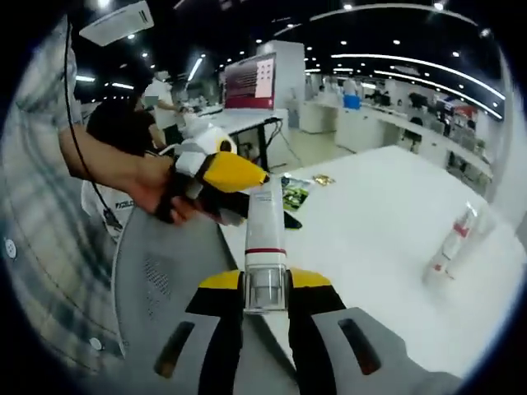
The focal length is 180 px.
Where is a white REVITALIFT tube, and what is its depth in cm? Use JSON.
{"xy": [266, 292], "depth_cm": 9.3}
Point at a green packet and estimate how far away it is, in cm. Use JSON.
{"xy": [295, 188], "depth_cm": 50.2}
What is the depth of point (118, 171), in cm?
16.7
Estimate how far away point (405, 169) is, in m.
0.593
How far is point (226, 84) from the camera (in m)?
0.676
